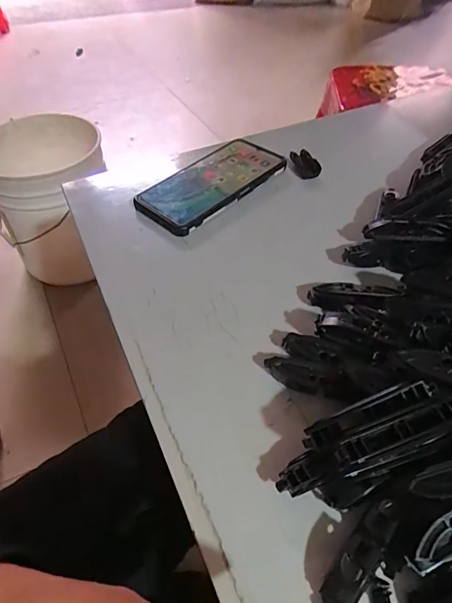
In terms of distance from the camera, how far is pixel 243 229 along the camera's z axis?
429 millimetres

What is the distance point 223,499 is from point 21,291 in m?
1.220

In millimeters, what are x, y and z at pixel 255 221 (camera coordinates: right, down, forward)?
(31, -83, 441)

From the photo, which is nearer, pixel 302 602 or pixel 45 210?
pixel 302 602

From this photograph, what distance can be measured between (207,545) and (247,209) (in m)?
0.322

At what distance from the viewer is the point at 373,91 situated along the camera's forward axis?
0.900 m

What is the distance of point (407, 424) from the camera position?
0.230 m

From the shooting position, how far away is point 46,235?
40.88 inches

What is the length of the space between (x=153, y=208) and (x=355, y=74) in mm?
731

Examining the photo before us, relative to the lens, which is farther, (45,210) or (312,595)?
(45,210)

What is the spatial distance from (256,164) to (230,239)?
4.59 inches

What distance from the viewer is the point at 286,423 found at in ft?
0.934

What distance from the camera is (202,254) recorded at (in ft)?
1.303

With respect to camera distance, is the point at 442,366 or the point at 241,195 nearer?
the point at 442,366

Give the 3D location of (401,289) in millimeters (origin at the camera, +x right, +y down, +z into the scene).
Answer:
(145, -9, 348)

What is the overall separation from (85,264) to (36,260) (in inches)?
6.22

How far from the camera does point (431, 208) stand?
1.247 feet

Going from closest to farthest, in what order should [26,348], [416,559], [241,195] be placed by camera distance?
[416,559] → [241,195] → [26,348]

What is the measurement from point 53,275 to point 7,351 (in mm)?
302

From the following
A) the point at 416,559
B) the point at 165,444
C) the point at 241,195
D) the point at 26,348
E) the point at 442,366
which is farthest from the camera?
the point at 26,348

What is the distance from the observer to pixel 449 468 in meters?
0.227

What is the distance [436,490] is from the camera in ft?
0.742

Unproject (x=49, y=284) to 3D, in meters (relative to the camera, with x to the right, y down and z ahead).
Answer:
(-0.520, -0.051, 1.216)
